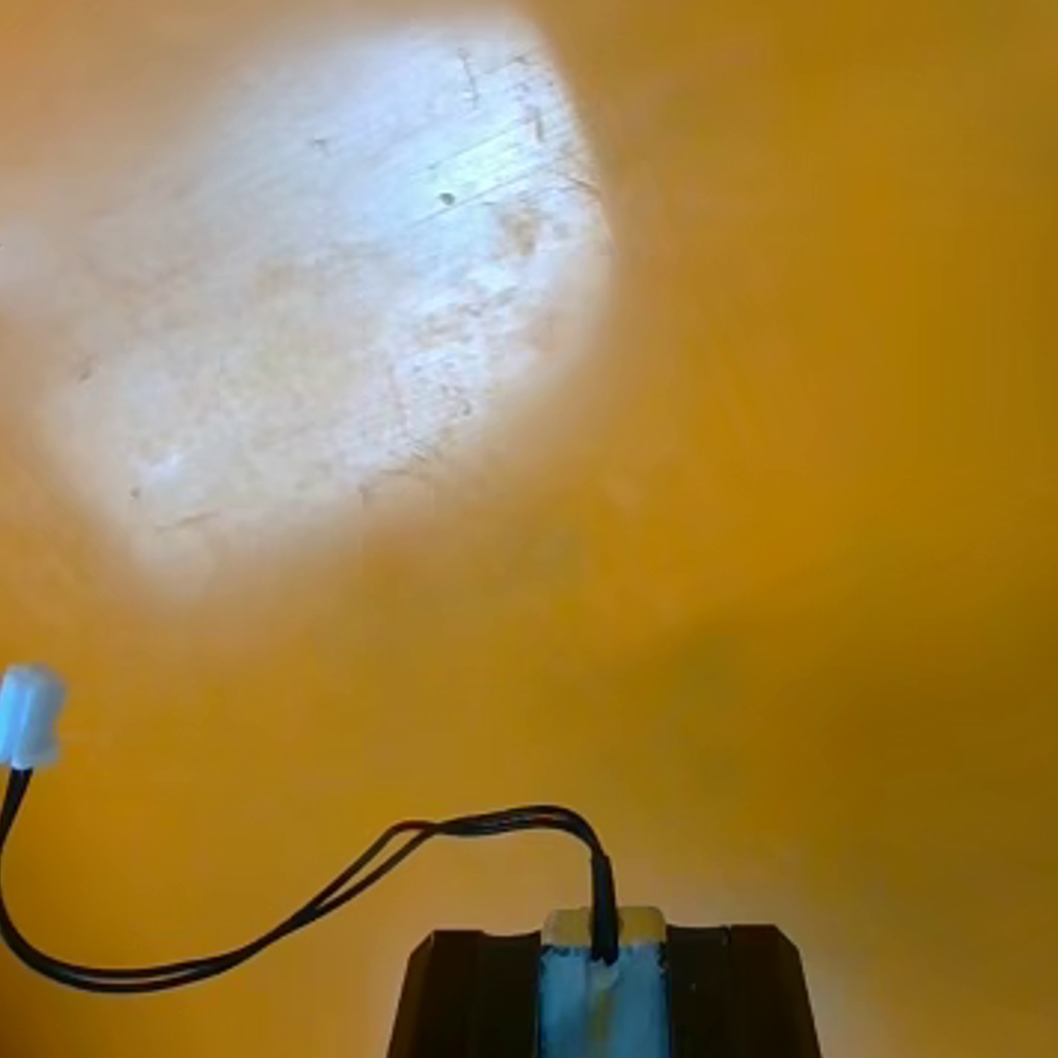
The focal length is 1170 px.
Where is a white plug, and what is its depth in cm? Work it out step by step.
Pixel: (25, 714)
Edge pixels: (18, 769), (30, 662)
Apparent size = √((30 − 18)² + (769 − 662)²) = 108 px
Actual size ≈ 1.5 cm
Depth = focal length × actual size / apparent size = 1170 × 1.5 / 108 = 16.2 cm
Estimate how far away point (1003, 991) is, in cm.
16.4
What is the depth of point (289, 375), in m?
0.16
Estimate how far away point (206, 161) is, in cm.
15.7
